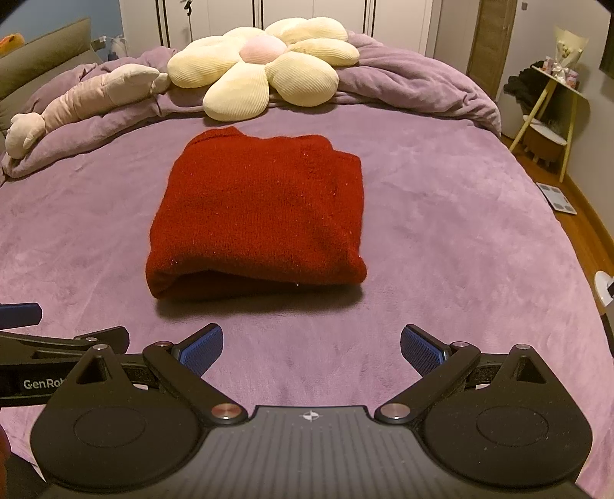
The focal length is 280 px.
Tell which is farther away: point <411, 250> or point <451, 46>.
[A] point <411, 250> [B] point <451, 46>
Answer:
B
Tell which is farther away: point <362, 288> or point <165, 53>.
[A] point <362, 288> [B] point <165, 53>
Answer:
B
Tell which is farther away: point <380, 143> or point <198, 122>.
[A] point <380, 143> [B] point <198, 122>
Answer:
B
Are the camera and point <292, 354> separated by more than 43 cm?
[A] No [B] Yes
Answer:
A
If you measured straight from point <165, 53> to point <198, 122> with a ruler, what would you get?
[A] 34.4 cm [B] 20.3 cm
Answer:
A
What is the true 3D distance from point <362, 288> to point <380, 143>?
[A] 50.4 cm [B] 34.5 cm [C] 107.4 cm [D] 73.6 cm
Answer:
B
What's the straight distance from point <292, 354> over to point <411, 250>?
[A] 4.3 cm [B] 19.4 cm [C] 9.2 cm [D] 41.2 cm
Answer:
B
